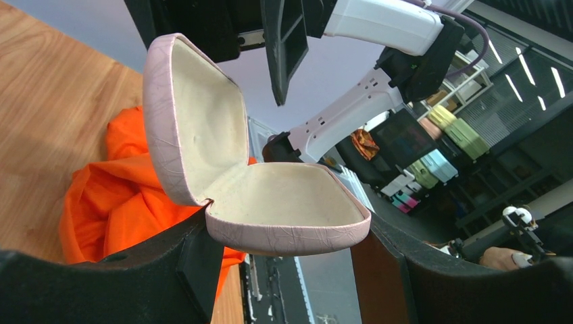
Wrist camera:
What's the camera's distance to the lid near [196, 121]? I need it in mm.
Answer:
111
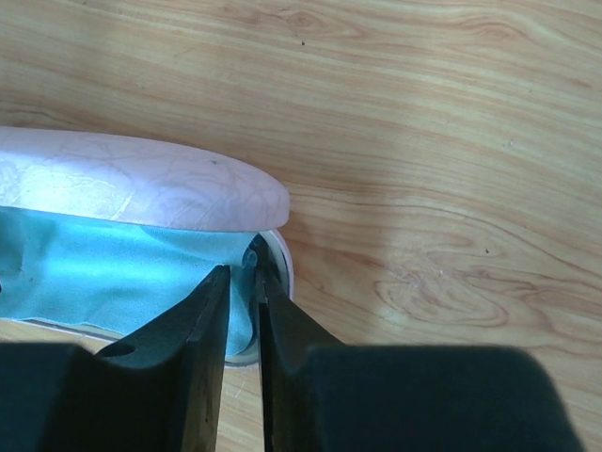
What's the camera's distance to the lid near [71, 174]? I need it in mm.
Answer:
88
